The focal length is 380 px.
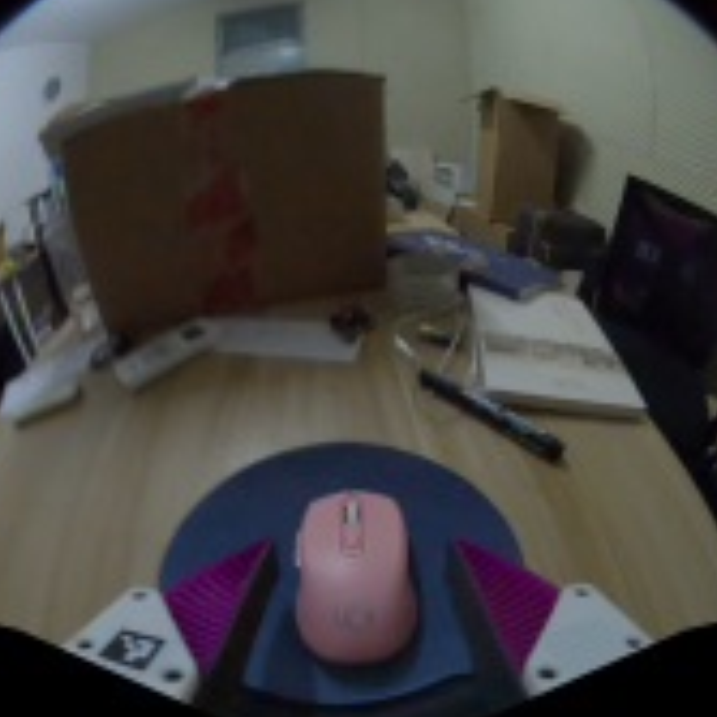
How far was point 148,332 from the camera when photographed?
0.464 metres

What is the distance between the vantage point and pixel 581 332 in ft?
1.305

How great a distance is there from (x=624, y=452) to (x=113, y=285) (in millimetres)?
606

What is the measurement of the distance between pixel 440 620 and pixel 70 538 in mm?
275

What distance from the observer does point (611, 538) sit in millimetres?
195

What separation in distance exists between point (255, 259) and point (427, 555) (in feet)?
1.291

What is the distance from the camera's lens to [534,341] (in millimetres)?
377

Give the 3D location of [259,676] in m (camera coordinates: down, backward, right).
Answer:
(0.162, -0.136, -0.051)

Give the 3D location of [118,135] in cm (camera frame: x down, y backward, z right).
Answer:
(-28.1, -31.5, -28.3)

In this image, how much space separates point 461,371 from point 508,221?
75.44 inches

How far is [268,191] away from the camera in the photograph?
413 mm

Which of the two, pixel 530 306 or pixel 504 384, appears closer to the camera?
pixel 504 384

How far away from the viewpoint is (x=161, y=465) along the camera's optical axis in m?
0.269

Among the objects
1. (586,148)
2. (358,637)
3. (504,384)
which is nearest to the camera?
(358,637)

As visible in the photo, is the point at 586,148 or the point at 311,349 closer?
the point at 311,349

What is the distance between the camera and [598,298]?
3.617 ft

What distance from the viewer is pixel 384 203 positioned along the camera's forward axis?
18.43 inches

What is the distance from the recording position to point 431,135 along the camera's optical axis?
10.366ft

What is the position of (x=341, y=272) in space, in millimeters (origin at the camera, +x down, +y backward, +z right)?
(-117, -501, -23)

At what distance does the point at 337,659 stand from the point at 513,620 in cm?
9.9

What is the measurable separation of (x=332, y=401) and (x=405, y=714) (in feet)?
0.846

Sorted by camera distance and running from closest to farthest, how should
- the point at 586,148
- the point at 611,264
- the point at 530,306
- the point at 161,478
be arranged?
the point at 161,478
the point at 530,306
the point at 611,264
the point at 586,148
